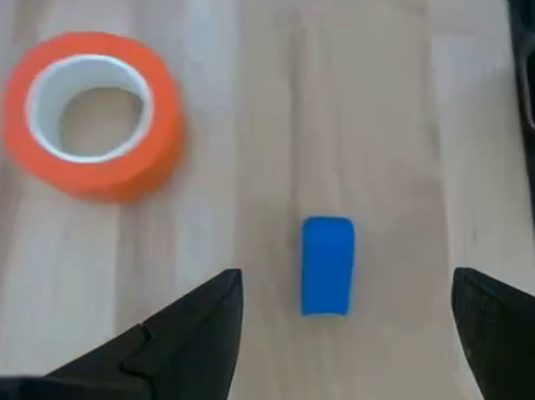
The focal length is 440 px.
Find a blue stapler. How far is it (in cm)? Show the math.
Position in the image: (326, 266)
Opposite edges: (327, 216), (327, 315)
Apparent span = 315 - 216 = 99 px
True span: about 3.8 cm
Depth = focal length * true span / apparent span = 440 * 3.8 / 99 = 16.9 cm
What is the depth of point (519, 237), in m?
0.201
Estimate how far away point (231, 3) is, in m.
0.204
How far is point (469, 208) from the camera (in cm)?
20.1
